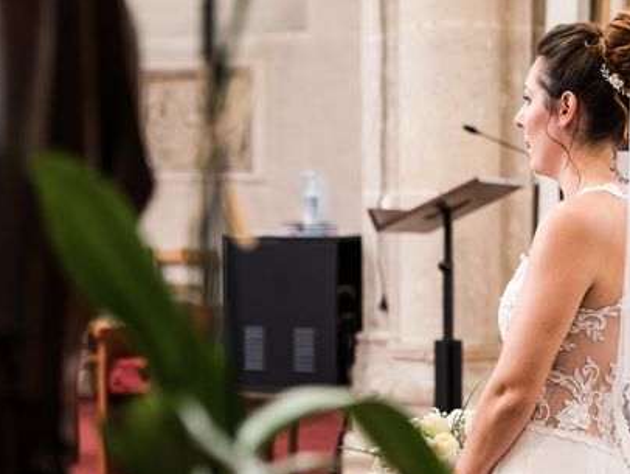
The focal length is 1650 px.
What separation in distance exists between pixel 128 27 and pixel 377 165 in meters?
5.24

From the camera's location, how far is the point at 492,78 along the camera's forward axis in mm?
6739

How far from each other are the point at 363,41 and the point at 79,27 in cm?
547

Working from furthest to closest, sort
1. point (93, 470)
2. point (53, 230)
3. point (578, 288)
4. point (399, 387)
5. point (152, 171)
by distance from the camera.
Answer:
1. point (93, 470)
2. point (399, 387)
3. point (578, 288)
4. point (152, 171)
5. point (53, 230)

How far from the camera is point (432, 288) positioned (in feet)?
22.1

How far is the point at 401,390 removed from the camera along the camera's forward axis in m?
6.65

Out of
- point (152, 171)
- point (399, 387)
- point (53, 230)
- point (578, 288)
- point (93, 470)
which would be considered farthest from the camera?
point (93, 470)

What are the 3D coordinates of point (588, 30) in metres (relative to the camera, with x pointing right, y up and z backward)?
(0.60, 0.45, -3.61)

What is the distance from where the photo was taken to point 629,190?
3.68m

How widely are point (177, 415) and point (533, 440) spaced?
2260 mm

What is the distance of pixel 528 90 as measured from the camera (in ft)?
11.7

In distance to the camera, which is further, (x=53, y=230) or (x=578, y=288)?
(x=578, y=288)

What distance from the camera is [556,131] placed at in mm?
3539

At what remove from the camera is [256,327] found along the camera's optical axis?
8.56 meters

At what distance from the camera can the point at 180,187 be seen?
39.7 feet

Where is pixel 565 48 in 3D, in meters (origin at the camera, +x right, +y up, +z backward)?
(0.54, 0.41, -3.56)

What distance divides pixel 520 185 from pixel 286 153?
6.15 metres

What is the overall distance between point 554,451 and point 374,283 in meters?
3.56

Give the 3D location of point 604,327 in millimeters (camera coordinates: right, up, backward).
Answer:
(608, -189, -3458)

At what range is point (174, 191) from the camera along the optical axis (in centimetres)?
1203

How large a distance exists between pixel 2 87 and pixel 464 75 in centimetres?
531

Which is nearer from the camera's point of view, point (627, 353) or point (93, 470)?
point (627, 353)

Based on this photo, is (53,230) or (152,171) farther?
(152,171)
